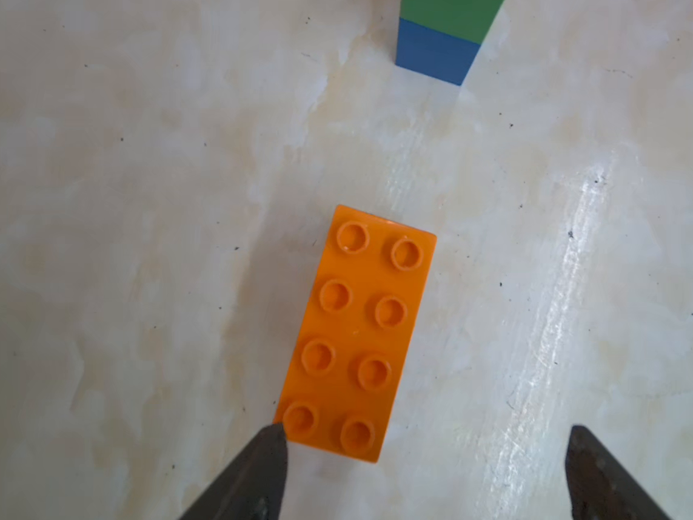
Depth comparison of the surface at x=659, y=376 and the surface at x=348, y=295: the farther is the surface at x=659, y=376.
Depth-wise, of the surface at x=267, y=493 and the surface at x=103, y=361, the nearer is the surface at x=267, y=493.
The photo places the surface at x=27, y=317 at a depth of nineteen centimetres.
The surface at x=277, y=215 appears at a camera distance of eighteen centimetres.
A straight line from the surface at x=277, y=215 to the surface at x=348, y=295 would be seven centimetres long.
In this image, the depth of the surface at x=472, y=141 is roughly seventeen centimetres.
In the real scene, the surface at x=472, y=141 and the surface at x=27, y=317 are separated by nineteen centimetres, point to point.
